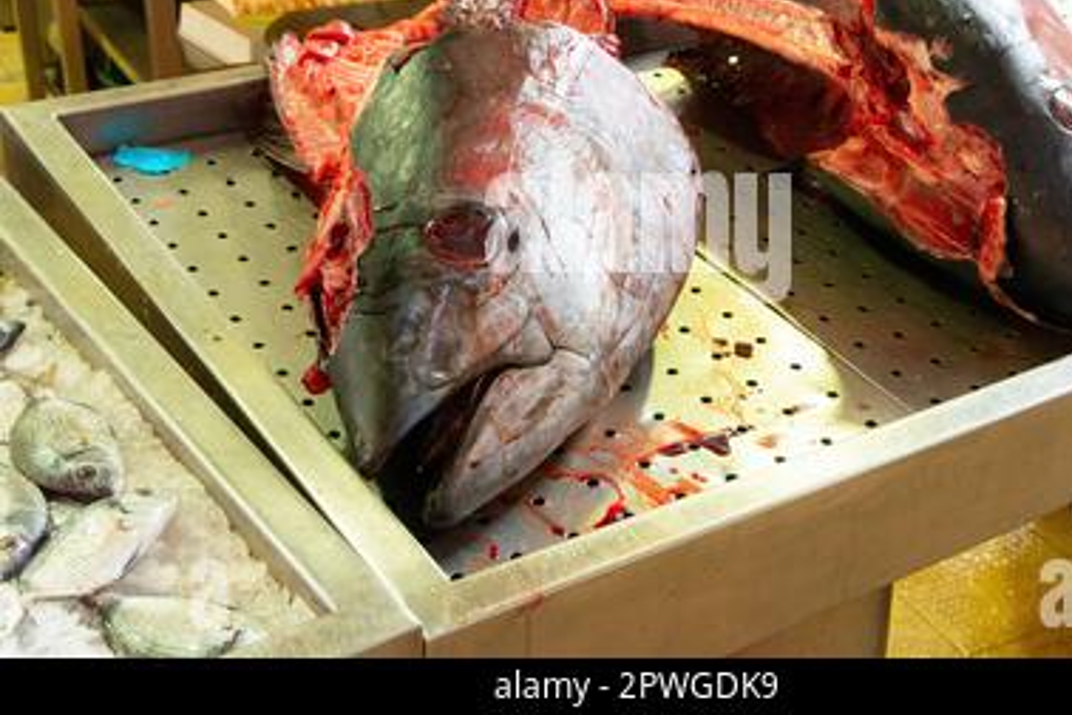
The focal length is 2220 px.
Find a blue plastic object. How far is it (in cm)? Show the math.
Pixel: (151, 160)
Edge pixels: (112, 157), (188, 163)
Size in pixels = sqrt((188 - 112)^2 + (163 - 157)^2) = 76 px
True size: about 7.6 cm
Distance = focal length * true size / size in pixels = 2220 * 7.6 / 76 = 222.0 cm
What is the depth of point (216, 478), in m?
1.637
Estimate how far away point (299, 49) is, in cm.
222.0
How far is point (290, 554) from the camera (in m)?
1.568
